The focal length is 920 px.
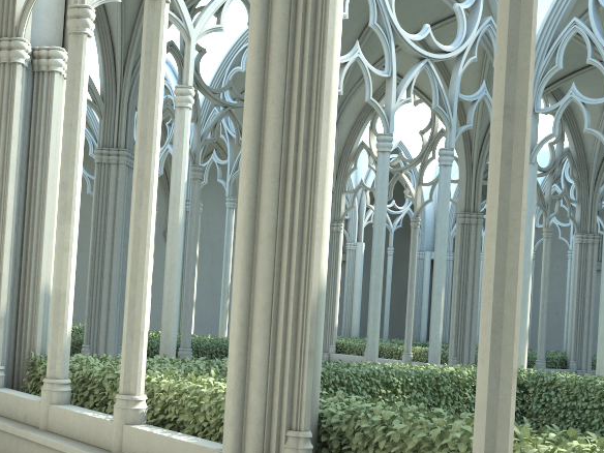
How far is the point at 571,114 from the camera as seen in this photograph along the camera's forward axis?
2381 centimetres

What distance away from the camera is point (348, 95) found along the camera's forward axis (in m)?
18.4

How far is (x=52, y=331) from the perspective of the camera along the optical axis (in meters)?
7.76

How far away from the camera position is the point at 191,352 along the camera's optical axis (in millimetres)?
16642

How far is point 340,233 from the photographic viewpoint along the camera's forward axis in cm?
2451

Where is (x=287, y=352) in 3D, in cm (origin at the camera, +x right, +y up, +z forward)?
(-9, -74, 537)

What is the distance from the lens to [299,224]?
5.43m

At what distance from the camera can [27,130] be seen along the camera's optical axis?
932cm

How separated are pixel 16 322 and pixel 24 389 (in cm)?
69

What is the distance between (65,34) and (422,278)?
24030 mm

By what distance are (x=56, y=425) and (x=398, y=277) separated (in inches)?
1223

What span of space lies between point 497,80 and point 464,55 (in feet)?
32.0

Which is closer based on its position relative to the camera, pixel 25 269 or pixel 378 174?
pixel 25 269

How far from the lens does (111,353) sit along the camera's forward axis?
1477cm

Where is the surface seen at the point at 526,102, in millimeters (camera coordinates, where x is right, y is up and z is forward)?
(1035, 566, 4395)

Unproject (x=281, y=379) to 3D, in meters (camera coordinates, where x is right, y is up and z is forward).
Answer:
(-0.12, -0.90, 5.35)

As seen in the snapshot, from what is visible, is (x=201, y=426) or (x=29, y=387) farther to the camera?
(x=29, y=387)

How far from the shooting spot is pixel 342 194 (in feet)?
80.8

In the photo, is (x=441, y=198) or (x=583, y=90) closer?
(x=441, y=198)

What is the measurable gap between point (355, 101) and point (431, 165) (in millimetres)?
12062

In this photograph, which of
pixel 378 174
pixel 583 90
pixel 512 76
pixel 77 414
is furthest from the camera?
pixel 583 90

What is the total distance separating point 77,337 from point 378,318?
5.80 m

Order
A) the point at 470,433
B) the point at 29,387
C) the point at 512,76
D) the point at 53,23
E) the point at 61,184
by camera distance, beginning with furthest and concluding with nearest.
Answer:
1. the point at 53,23
2. the point at 29,387
3. the point at 61,184
4. the point at 470,433
5. the point at 512,76
